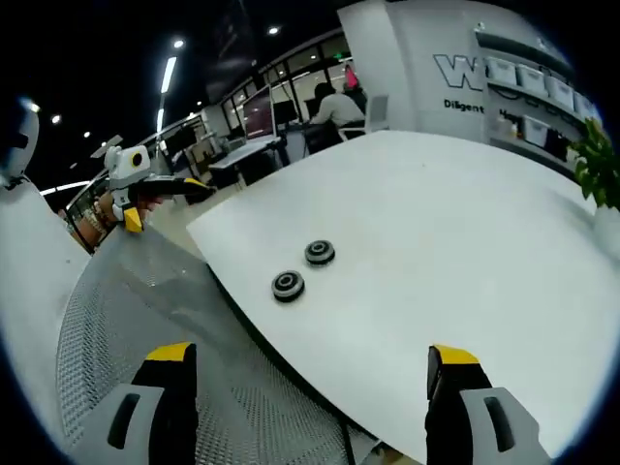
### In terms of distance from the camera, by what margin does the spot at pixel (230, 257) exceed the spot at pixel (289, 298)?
Depth difference is 10.8 centimeters.

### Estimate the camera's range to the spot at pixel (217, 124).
409.1 centimeters from the camera.

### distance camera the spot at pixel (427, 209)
The camera is 33.9 centimeters from the spot at pixel (427, 209).

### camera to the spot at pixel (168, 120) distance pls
Estimated at 325.6 centimeters.

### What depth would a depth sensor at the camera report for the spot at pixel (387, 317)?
Its depth is about 20.5 centimeters.

